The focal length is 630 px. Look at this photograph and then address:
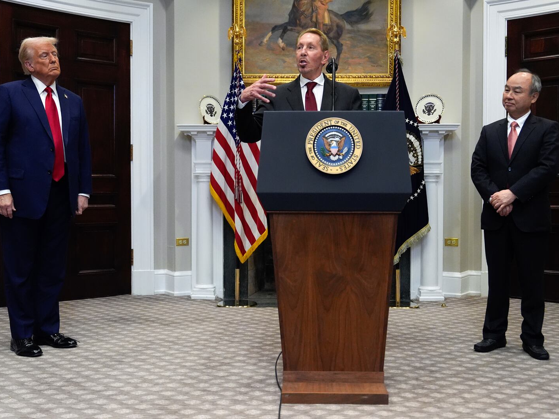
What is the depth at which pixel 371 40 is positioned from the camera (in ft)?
20.1

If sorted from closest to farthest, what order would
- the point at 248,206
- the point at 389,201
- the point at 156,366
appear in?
the point at 389,201
the point at 156,366
the point at 248,206

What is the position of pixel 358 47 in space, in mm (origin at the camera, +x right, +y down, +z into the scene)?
(775, -1584, 6158)

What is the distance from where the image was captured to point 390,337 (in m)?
4.29

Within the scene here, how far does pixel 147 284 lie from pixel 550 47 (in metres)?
4.45

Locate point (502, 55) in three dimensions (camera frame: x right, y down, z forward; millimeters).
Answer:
(2134, -1479, 6029)

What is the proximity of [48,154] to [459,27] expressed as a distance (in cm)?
405

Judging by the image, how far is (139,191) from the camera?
20.5 ft

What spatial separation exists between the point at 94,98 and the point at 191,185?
1.23m

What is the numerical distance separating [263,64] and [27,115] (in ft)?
9.38

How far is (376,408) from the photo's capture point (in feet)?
9.00

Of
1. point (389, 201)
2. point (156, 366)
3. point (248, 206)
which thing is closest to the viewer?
point (389, 201)

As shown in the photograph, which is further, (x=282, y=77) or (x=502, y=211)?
(x=282, y=77)

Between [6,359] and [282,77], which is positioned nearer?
[6,359]

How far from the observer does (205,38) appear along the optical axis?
245 inches

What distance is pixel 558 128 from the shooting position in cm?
369

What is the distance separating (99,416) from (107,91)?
13.4 feet

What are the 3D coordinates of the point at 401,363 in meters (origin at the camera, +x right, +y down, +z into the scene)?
(0.69, 0.87, 3.56)

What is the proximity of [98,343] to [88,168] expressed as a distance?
3.76ft

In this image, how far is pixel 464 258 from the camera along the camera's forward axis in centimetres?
619

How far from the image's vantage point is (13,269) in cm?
387

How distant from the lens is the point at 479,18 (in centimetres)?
611

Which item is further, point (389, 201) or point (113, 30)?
point (113, 30)
